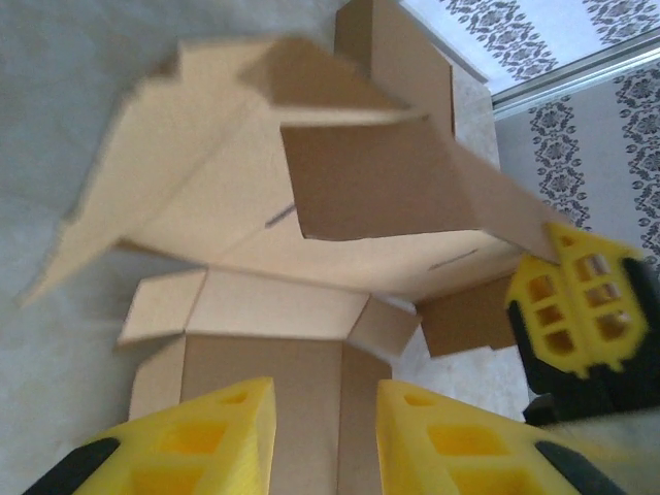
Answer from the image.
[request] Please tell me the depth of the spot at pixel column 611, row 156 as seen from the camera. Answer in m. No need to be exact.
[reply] It's about 0.66 m away.
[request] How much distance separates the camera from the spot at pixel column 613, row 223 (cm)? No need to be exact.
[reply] About 65 cm.
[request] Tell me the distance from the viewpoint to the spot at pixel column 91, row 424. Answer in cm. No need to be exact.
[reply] The camera is 21 cm from the spot at pixel column 91, row 424.
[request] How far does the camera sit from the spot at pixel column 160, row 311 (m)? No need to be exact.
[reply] 0.24 m.
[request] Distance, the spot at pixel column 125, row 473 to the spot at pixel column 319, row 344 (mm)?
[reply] I'd say 275 mm.
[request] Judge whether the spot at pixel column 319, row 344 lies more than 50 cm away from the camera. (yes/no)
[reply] no
